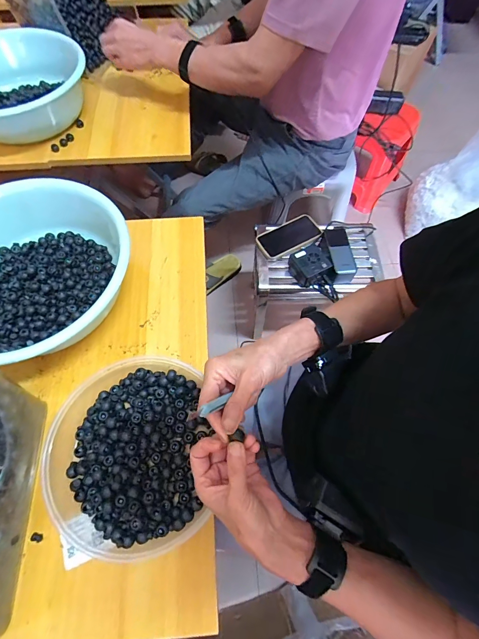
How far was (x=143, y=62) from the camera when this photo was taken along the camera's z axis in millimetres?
665

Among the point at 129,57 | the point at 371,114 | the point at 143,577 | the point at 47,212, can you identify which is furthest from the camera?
the point at 371,114

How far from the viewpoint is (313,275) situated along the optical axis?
714mm

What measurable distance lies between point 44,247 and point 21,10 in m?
0.611

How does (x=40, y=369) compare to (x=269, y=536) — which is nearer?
(x=269, y=536)

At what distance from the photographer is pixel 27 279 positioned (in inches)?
19.77

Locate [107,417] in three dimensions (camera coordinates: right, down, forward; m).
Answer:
(-0.175, 0.130, 0.410)

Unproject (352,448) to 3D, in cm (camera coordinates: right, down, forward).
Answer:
(13.2, 15.1, 36.0)

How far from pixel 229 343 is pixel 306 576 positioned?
0.733 meters

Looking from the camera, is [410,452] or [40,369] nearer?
[410,452]

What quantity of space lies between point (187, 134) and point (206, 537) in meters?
0.752

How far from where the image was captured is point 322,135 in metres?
0.773

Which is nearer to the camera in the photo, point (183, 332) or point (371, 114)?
point (183, 332)

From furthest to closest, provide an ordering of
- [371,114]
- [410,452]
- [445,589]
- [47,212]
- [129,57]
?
[371,114]
[129,57]
[47,212]
[410,452]
[445,589]

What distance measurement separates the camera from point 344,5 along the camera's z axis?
574 mm

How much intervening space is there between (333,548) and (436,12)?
2.358m

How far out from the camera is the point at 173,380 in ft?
1.418

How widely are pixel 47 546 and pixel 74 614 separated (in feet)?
0.278

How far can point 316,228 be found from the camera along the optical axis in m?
0.830

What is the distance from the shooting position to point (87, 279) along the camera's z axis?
514 mm

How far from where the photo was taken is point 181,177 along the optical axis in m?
1.355

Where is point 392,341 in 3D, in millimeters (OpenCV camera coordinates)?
(187, 27, 377)

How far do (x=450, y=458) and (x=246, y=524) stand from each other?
0.224 meters
